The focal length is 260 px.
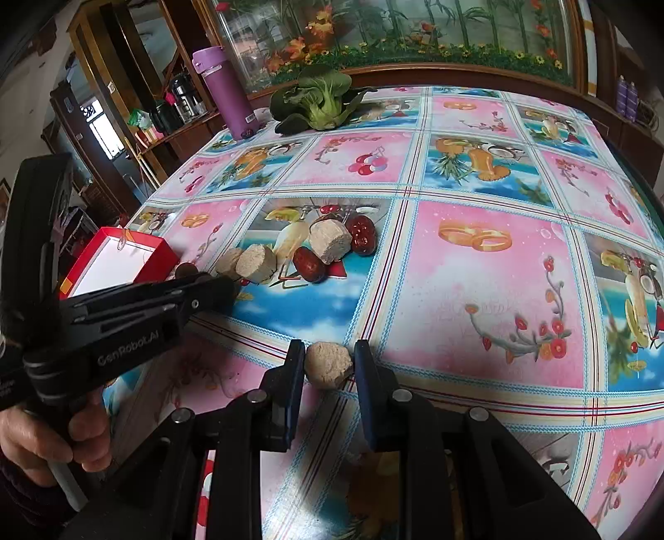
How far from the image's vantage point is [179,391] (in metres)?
0.14

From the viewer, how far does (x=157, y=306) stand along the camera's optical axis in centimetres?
11.1

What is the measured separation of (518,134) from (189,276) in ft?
1.32

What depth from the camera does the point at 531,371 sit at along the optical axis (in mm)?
93

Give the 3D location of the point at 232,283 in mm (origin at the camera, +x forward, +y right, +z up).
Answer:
(170, -68, -2)

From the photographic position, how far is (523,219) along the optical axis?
148mm

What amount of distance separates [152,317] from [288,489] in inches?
4.02

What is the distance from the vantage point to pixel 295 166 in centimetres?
27.6

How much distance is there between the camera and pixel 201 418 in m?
0.07

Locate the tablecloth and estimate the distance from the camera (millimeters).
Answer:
[477,282], 133 millimeters

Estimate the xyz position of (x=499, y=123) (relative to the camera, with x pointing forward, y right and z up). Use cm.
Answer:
(24.7, 24.0, 22.1)

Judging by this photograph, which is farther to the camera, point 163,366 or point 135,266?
point 135,266

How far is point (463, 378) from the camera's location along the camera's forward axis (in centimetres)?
10.5

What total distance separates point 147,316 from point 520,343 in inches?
7.16

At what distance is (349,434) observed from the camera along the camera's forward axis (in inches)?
4.11

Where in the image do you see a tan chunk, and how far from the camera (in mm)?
(328, 364), 113 mm

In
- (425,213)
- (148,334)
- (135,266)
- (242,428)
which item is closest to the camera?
(242,428)

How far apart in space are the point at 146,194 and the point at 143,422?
2383 mm

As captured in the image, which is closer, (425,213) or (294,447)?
(294,447)
